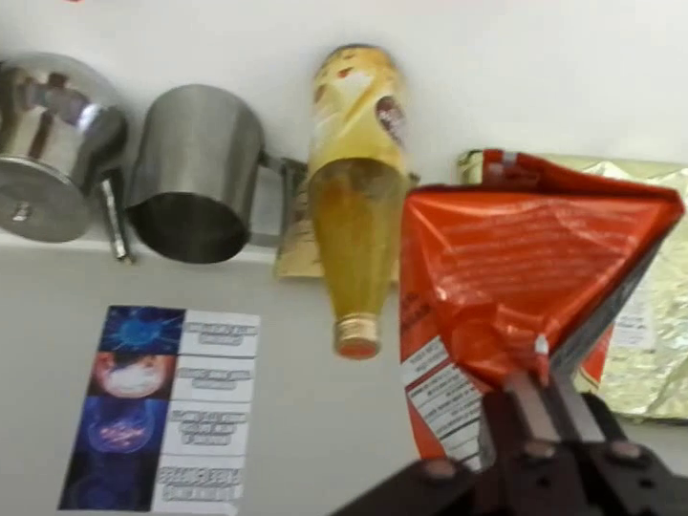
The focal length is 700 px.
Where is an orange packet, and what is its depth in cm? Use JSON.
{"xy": [531, 245], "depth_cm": 16.0}
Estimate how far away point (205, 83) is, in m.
0.618
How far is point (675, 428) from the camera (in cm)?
65.0
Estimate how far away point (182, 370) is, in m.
0.594
